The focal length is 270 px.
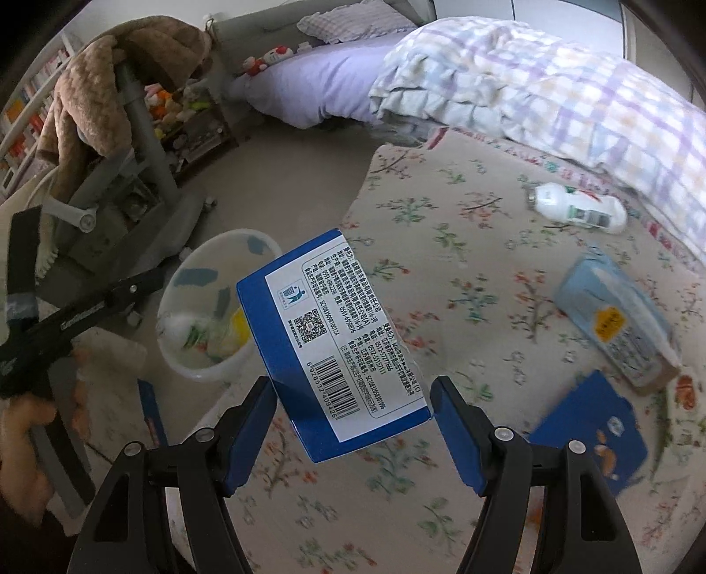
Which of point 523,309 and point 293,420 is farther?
point 523,309

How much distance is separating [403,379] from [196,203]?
3.493 feet

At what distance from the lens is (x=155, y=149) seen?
2.089ft

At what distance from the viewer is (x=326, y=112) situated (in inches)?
26.65

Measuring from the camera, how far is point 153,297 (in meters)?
0.784

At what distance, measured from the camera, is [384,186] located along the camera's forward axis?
0.892 feet

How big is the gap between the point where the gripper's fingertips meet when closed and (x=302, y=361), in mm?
35

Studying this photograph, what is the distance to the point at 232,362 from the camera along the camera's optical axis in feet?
0.737

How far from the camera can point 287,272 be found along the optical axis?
114 millimetres

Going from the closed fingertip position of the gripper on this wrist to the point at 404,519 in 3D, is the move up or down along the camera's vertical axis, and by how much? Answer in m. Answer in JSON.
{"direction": "down", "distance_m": 0.092}

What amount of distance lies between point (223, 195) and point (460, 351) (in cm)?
114.3

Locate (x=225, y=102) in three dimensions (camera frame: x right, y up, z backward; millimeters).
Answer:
(-743, 1195, -1088)

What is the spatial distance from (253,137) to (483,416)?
171.2cm

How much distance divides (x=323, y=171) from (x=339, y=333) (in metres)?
0.915

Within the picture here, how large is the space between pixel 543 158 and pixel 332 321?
0.328 metres

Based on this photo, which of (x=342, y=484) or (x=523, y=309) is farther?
(x=523, y=309)

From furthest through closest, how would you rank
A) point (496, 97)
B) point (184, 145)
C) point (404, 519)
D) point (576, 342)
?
1. point (184, 145)
2. point (496, 97)
3. point (576, 342)
4. point (404, 519)

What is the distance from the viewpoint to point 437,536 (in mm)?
119

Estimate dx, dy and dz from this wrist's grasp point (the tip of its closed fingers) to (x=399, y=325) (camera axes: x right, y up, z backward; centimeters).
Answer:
(3.0, 2.6, -6.4)

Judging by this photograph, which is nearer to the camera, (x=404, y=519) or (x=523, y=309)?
(x=404, y=519)

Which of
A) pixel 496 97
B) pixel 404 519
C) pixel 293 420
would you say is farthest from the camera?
pixel 496 97

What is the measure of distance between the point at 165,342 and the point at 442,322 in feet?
0.965

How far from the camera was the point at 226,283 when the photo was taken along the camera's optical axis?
14.44 inches

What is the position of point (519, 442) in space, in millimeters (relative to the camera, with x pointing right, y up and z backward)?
(50, -40, -65)

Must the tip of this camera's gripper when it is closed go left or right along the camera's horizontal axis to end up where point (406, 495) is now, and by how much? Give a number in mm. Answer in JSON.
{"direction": "right", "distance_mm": 30}

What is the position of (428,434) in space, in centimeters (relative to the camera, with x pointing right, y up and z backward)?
(4.6, -7.7, -15.4)

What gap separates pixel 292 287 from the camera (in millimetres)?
113
